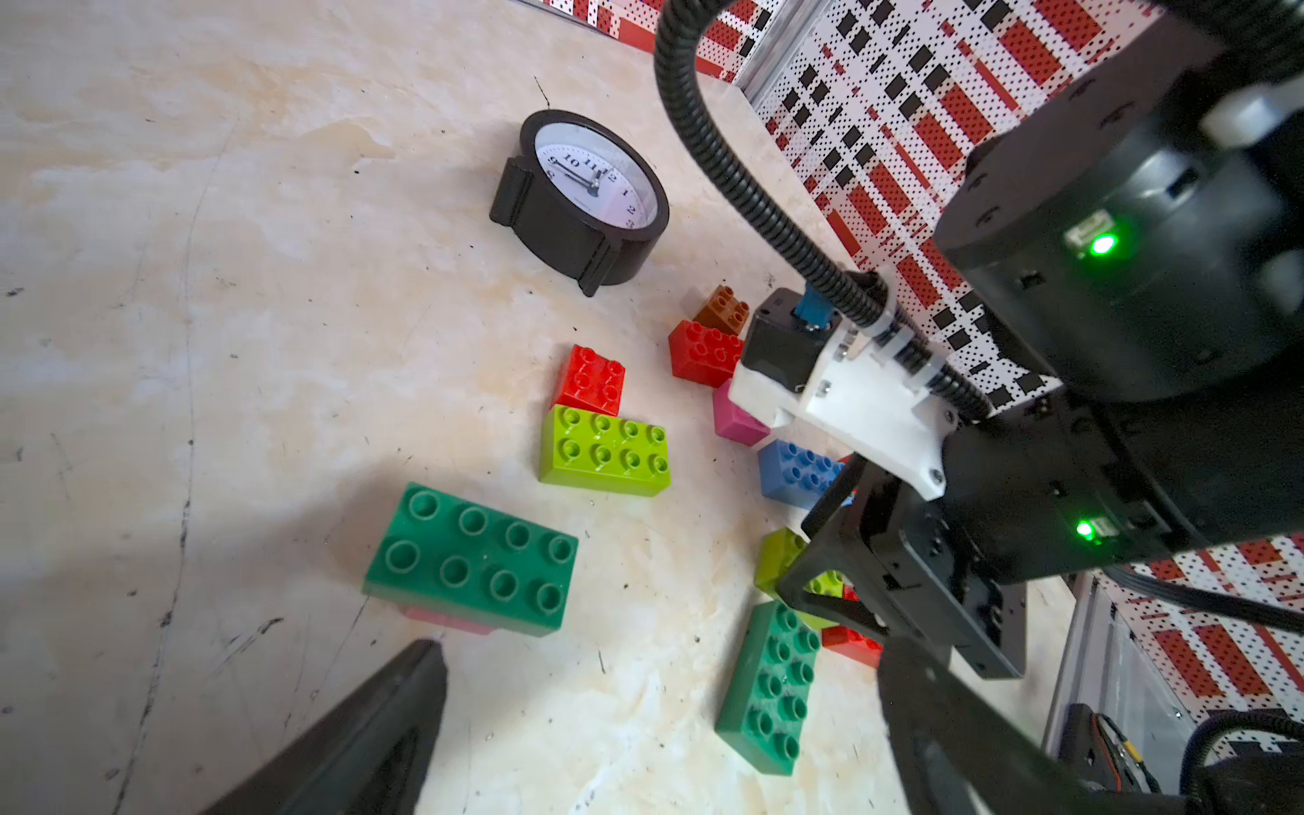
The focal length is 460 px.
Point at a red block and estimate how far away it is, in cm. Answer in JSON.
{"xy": [703, 349], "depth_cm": 29.7}
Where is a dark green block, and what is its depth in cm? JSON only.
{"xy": [464, 562], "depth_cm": 14.9}
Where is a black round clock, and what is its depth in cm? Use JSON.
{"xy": [586, 216], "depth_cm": 26.7}
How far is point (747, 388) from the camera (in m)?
0.199
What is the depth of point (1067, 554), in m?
0.148
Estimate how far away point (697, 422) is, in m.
0.297
